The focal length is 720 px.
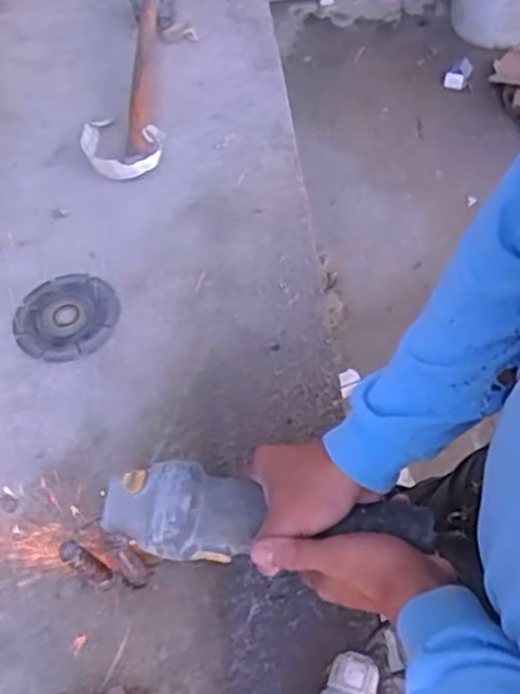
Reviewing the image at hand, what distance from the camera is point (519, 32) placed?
1.876 meters

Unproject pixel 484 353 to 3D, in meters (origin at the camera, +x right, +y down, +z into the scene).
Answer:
(0.142, 0.004, 0.446)

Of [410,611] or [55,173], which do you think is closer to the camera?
[410,611]

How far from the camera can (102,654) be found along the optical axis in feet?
1.920

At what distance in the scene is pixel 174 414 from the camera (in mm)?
682

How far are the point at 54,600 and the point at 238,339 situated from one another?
28.3 cm

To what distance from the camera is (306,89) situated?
1890 mm

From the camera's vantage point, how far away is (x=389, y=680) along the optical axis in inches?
22.10

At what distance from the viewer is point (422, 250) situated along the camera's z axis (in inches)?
63.93

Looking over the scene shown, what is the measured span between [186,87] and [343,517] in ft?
1.970

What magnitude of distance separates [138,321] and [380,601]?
374mm

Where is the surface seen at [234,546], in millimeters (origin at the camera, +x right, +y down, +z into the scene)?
(-18, 150, 550)

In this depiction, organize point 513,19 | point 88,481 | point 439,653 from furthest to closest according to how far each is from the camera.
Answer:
point 513,19 > point 88,481 > point 439,653

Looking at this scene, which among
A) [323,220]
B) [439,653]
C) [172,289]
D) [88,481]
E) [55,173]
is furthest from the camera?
[323,220]

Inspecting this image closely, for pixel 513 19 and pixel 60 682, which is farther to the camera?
pixel 513 19

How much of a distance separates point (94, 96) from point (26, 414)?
45.5 cm

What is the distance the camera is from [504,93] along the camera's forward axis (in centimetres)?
179.5

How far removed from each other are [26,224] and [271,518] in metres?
0.466

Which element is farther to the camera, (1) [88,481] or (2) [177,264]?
(2) [177,264]

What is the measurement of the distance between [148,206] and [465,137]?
119.7 centimetres

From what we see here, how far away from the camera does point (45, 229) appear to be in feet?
2.599

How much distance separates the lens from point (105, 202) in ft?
2.644

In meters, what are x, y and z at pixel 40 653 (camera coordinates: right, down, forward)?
(-0.173, 0.242, 0.590)
